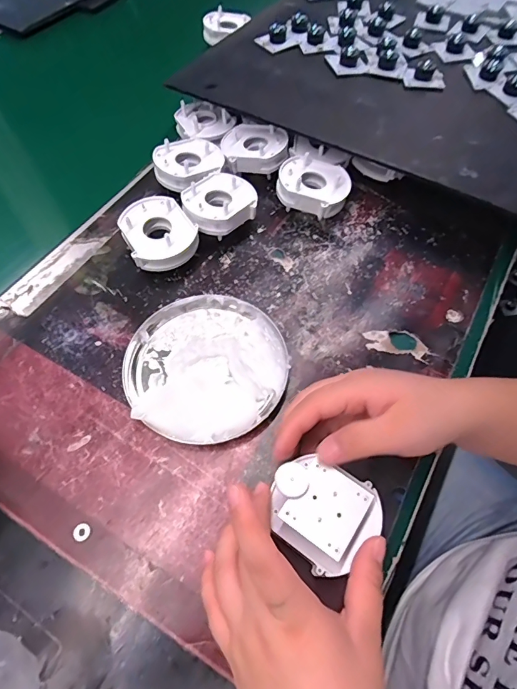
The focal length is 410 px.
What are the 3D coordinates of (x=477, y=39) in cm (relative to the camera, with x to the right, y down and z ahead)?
(29.2, -40.7, 53.9)

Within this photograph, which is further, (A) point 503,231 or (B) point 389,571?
(A) point 503,231

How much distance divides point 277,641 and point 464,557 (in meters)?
0.278

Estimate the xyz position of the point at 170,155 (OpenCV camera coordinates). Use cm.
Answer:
(-9.0, -19.3, 41.3)

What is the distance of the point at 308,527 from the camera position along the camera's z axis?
237mm

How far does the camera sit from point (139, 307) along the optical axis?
36.3 cm

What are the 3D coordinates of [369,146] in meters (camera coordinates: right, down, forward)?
(0.108, -0.192, 0.393)

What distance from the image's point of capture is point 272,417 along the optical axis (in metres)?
0.313

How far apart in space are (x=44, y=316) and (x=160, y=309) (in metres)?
0.104

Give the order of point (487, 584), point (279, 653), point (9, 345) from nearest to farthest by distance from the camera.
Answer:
1. point (279, 653)
2. point (487, 584)
3. point (9, 345)

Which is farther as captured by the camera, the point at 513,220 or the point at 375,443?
the point at 513,220

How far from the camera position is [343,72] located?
46.8 centimetres

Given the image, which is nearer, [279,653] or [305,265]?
[279,653]

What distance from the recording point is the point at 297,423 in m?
0.254

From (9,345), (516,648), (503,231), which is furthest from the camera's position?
(503,231)

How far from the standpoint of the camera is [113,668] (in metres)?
0.238

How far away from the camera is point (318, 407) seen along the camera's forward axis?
0.830 feet

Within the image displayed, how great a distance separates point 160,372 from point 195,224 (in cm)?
14.1

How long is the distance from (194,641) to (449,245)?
0.392 metres

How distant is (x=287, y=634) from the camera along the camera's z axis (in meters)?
0.193

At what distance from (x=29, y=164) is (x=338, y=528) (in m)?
0.885

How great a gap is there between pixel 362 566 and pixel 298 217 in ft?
1.052

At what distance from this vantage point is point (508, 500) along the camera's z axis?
1.475ft
